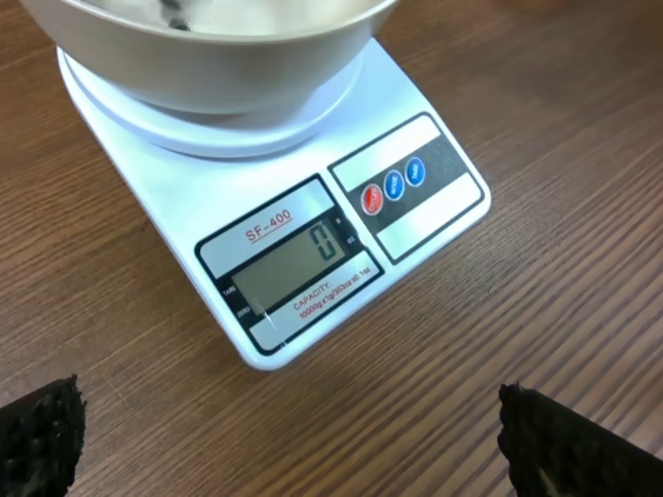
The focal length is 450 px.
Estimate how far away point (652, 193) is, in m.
0.279
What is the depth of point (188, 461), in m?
0.182
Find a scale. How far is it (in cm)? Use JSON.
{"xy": [305, 198], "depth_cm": 20.5}
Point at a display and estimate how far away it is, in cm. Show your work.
Position in the image: (308, 254)
Edge pixels: (244, 296), (335, 236)
Size in pixels = sqrt((335 - 244)**2 + (296 - 236)**2) = 109 px
Actual size ~ 4.9 cm
Distance = focal length * actual size / size in pixels = 450 * 4.9 / 109 = 20.2 cm
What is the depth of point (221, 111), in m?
0.168
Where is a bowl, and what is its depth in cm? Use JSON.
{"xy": [200, 73], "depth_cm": 13.9}
